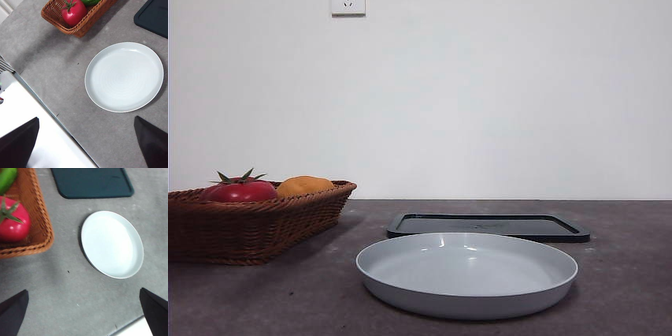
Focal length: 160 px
Tell me the sideways offset of the pale grey plate at (112, 243) relative to the end effector. In mm, please. No need to be exact. Just the number. Use signs: + is right.
+75
Before grasping the black tray at (90, 182), does the gripper need to go left? Write 1 for yes and 0 for no.
0
aligned with the brown wicker basket at (40, 236) within 50 millimeters? Write 1 for yes and 0 for no.
0
How far would my fingertips travel in a straight line to get to the tomato at (5, 223)? In mm, please. No need to be exact. Just the number.
207
What is the vertical displacement of the black tray at (90, 182) from the gripper axis in the gripper's own frame? In mm, please. No need to be exact. Just the number. Positive means down.
-101
In the approach direction, what's the distance between the fingertips and the brown wicker basket at (40, 236)? In mm, please. No need to be exact. Just the number.
205
